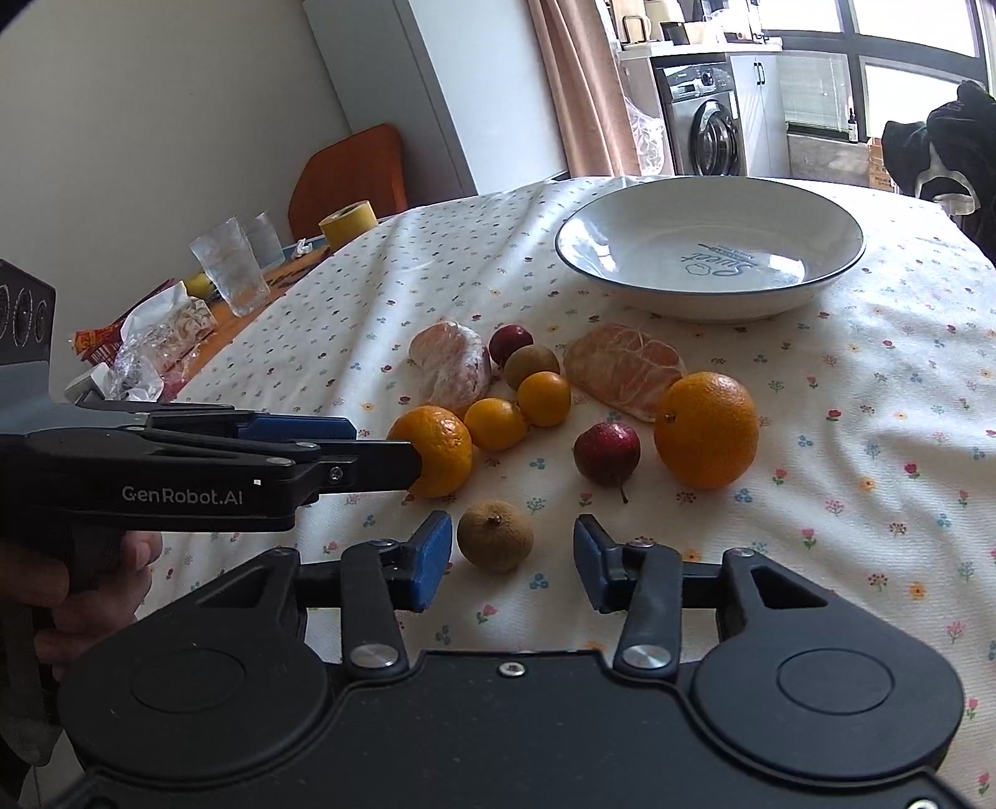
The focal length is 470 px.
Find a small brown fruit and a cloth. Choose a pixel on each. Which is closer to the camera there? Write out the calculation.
Small brown fruit: at (527, 361), depth ≈ 23.3 cm
Cloth: at (869, 487), depth ≈ 14.2 cm
Comparison: 14.2 < 23.3
Closer: cloth
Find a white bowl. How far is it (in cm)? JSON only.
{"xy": [690, 248], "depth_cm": 30.7}
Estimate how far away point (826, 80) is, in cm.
163.0
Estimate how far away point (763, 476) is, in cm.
16.4
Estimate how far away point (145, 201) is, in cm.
91.6
